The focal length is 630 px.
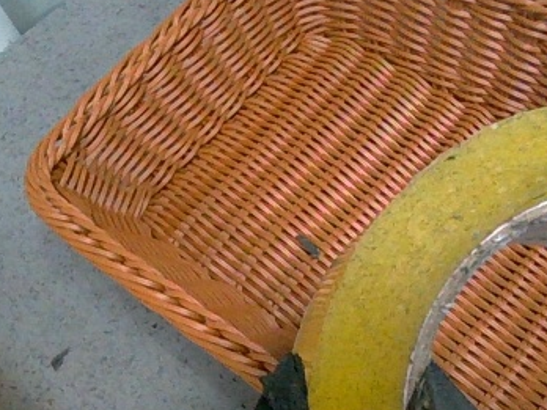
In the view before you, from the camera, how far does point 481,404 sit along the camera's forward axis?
0.266 m

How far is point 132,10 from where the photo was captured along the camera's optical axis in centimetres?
45.4

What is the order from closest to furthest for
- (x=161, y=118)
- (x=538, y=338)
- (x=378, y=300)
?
(x=378, y=300)
(x=538, y=338)
(x=161, y=118)

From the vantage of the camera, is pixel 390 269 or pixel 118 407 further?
pixel 118 407

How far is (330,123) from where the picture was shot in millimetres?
359

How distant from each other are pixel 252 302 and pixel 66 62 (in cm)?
23.1

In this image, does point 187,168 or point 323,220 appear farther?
point 187,168

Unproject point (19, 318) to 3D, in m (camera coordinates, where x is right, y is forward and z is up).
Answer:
(-0.134, 0.330, -0.060)

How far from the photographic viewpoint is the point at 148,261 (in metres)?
0.273

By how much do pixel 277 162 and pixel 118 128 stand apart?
8.6 centimetres

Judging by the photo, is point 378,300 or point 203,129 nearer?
point 378,300

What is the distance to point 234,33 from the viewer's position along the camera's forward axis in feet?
1.196

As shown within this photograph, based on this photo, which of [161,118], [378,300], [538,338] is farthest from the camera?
[161,118]

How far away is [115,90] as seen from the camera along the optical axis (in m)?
0.320

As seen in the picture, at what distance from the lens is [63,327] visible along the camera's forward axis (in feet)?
1.060

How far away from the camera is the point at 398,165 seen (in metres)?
0.339

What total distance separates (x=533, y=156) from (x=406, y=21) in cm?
28.4

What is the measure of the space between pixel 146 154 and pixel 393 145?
13.3 cm

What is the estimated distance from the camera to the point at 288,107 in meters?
0.369

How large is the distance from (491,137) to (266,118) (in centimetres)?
27.4

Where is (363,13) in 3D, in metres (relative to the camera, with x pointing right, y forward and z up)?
(0.054, 0.379, 0.112)

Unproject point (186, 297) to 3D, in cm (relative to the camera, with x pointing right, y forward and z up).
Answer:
(-3.5, 25.2, -3.7)
